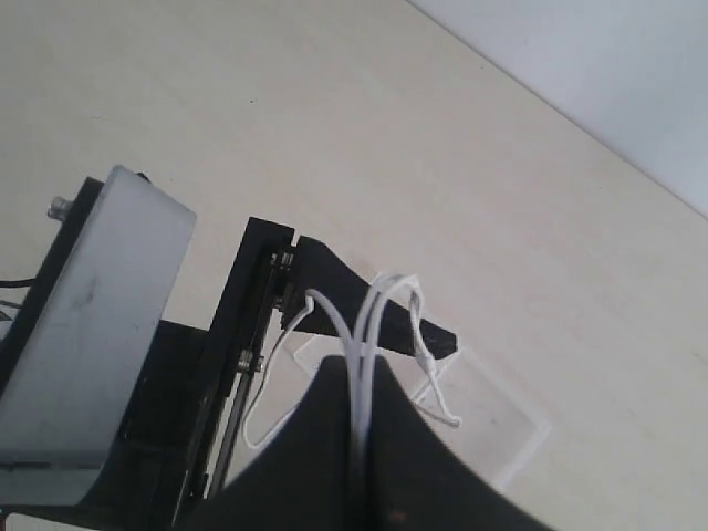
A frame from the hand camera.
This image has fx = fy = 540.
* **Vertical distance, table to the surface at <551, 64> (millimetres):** 41
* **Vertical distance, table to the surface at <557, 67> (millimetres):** 43
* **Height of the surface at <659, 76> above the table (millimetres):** 100
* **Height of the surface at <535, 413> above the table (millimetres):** 0
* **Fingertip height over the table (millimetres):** 326
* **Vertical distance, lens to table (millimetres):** 447
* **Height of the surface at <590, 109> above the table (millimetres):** 24
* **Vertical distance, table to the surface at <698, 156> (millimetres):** 54
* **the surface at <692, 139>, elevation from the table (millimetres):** 65
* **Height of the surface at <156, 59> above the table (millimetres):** 0
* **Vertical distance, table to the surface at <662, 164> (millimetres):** 19
